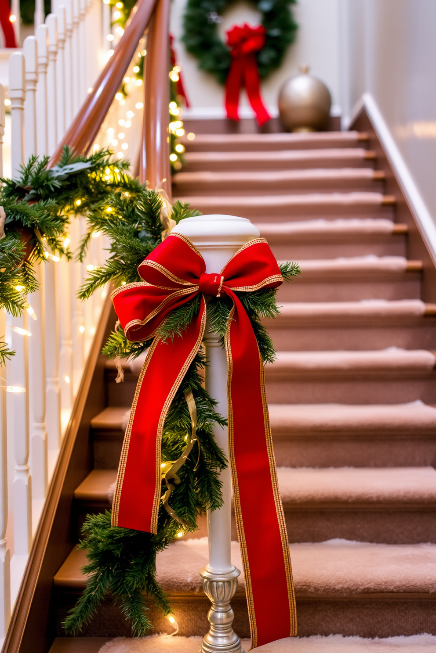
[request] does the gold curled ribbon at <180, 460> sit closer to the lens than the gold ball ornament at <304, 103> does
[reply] yes
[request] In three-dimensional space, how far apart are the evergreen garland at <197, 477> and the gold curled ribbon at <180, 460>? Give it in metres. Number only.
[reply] 0.05
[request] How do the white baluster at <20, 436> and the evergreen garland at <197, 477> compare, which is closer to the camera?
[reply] evergreen garland
